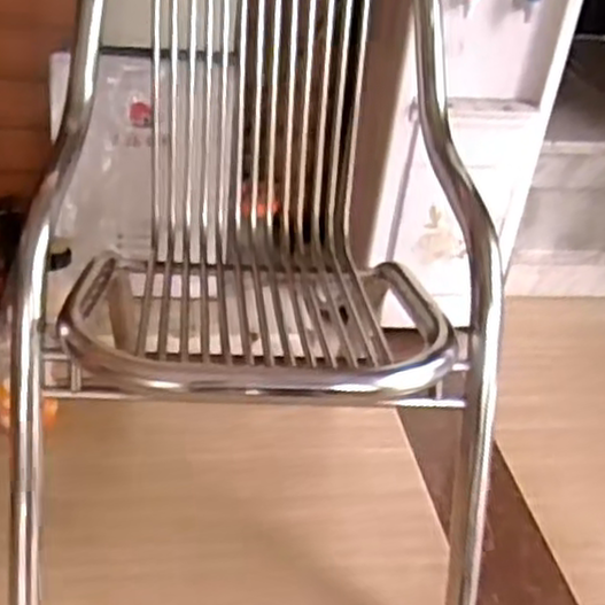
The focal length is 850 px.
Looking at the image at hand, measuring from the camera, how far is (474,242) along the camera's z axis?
1.00 meters

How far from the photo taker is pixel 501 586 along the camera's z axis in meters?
1.23

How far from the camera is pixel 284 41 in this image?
1.20 meters

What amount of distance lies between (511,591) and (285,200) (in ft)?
2.12

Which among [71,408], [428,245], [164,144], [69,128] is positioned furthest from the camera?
[428,245]

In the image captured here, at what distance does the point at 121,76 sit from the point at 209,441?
67.0cm

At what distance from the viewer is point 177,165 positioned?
121.9 cm

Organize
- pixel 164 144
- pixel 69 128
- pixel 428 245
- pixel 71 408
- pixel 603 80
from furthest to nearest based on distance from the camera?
pixel 603 80 → pixel 428 245 → pixel 71 408 → pixel 164 144 → pixel 69 128

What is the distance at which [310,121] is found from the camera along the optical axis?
1227 millimetres

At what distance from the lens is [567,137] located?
7.135 ft

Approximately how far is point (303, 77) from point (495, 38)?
39.3cm

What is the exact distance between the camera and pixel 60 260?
1502mm

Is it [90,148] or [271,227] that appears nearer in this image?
[271,227]

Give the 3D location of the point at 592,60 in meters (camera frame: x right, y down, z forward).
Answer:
(0.740, -0.618, 2.221)

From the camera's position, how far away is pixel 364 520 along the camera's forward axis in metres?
1.33

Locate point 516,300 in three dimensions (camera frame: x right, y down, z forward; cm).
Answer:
(45.7, -0.5, 185.2)

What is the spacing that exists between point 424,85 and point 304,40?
0.595 feet

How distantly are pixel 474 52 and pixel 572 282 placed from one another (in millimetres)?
656

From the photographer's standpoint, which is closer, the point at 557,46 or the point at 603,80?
the point at 557,46

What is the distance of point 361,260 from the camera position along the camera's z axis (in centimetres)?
162.1

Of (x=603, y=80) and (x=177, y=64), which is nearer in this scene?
(x=177, y=64)

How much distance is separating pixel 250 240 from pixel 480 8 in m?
0.54

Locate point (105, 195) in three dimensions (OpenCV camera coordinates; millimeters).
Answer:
(-360, -195, 1533)
